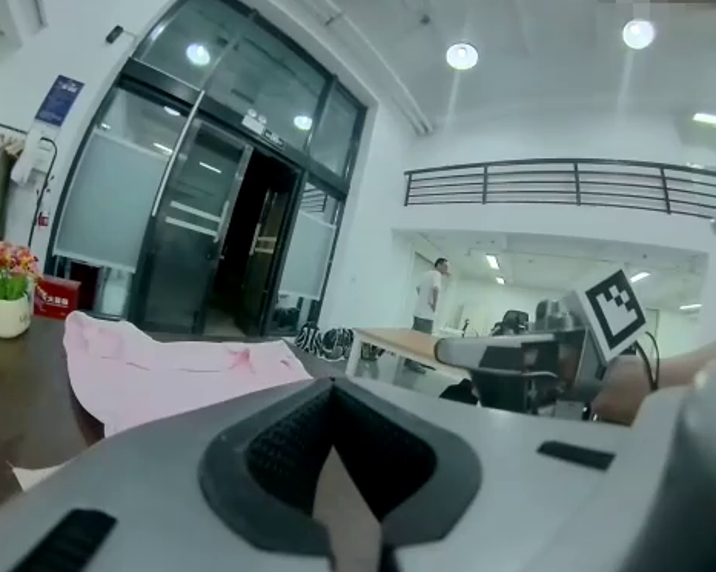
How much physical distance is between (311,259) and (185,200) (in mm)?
1966

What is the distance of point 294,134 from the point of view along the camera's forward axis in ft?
9.432

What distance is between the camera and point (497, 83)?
2998 millimetres

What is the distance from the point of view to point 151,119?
4.812 ft

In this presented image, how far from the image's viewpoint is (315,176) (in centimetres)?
313.3

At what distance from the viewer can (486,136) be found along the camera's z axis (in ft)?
12.049

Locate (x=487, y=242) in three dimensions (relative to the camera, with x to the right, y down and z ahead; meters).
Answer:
(2.654, -0.840, 4.440)

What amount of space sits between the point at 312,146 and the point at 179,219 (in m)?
2.234

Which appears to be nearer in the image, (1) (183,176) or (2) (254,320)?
(1) (183,176)

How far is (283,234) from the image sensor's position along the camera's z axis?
2.963m

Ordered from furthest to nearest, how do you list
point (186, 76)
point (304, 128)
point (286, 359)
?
point (304, 128), point (186, 76), point (286, 359)

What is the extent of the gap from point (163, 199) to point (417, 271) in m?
5.196

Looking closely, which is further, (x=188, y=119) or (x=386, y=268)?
(x=386, y=268)

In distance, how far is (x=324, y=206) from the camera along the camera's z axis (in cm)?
360.9

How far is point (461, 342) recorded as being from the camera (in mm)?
204

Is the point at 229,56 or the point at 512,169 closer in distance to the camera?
the point at 229,56

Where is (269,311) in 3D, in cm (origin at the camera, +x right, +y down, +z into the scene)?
(-118.3, 36.0, 299.4)

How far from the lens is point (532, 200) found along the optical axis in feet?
10.425

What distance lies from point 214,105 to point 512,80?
474.4cm

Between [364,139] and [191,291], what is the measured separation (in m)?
3.683

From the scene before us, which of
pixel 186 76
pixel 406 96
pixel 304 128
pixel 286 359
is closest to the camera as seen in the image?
pixel 286 359

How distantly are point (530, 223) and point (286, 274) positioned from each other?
3.759 meters

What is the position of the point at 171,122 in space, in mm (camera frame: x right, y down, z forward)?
(-1955, -1729, 1634)
